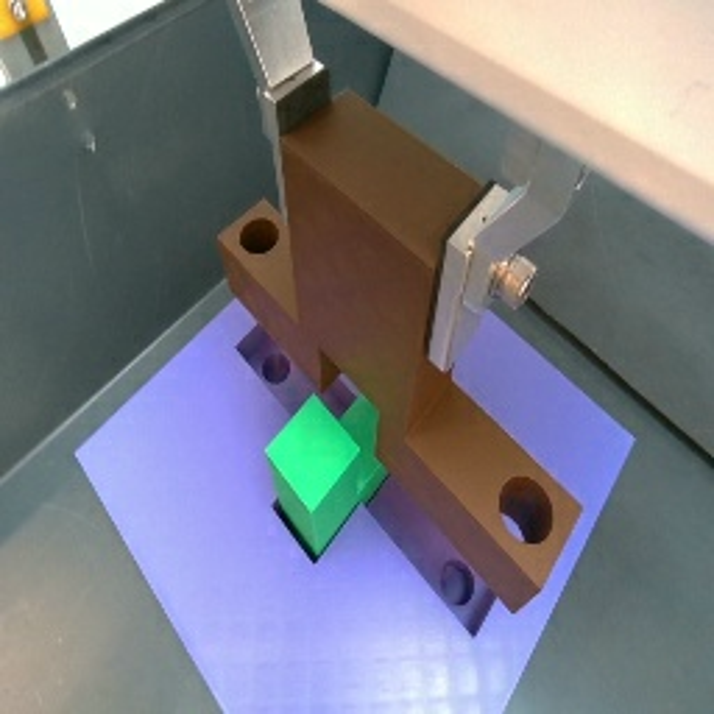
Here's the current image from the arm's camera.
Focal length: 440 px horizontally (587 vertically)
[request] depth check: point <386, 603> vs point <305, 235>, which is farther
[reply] point <386, 603>
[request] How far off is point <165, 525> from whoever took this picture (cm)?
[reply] 22.8 cm
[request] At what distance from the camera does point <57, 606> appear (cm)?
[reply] 25.9 cm
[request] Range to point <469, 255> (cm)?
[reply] 10.3 cm
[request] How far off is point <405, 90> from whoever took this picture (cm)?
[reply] 39.4 cm
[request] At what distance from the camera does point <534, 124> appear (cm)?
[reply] 7.0 cm
